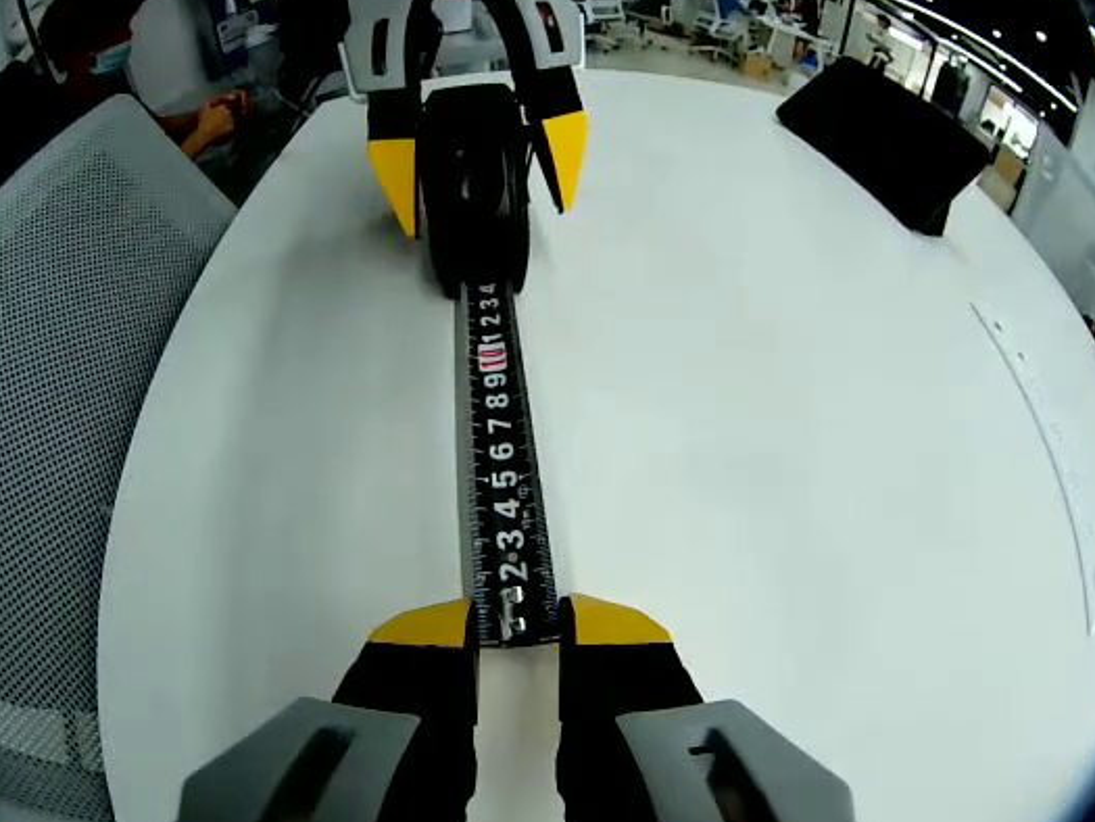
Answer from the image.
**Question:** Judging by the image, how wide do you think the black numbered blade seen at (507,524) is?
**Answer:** approx. 2 cm

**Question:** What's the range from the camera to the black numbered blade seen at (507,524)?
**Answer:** approx. 13 cm

